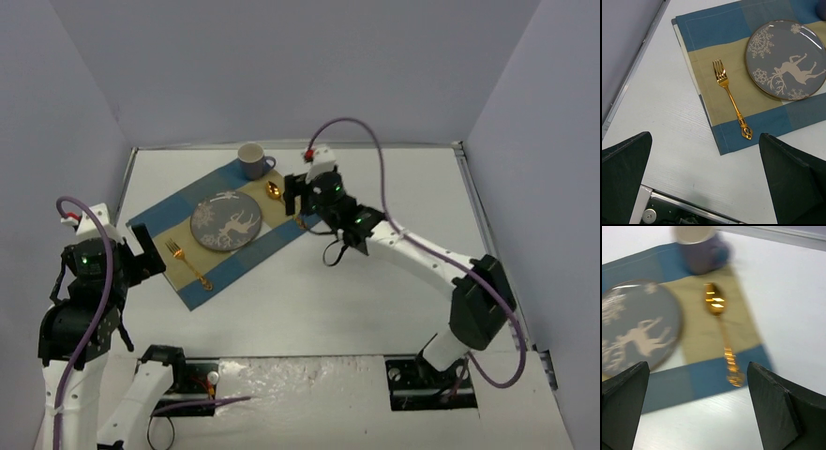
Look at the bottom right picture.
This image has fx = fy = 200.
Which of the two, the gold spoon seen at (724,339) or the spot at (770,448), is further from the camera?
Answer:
The gold spoon seen at (724,339).
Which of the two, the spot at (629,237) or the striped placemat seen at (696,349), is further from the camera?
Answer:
The spot at (629,237).
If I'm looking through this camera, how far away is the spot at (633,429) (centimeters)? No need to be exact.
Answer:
About 11 cm.
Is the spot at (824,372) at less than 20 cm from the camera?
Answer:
No.
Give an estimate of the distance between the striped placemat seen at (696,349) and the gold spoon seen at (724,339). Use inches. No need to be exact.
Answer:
About 2 in.
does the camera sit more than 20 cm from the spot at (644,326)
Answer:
Yes.
